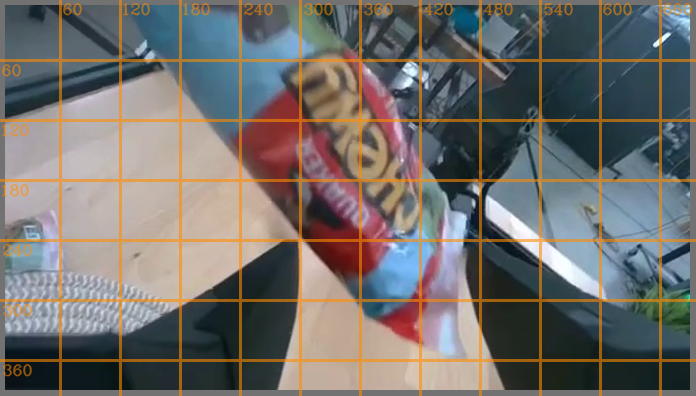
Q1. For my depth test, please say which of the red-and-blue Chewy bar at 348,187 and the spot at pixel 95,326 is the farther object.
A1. the spot at pixel 95,326

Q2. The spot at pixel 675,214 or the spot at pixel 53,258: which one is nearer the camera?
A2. the spot at pixel 53,258

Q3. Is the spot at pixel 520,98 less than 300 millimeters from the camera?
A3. nope

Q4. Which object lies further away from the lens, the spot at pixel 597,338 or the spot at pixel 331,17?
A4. the spot at pixel 331,17

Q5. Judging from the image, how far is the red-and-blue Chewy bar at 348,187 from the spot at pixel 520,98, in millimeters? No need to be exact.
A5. 438 millimeters

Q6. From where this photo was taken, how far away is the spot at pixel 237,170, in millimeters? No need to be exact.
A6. 387 millimeters

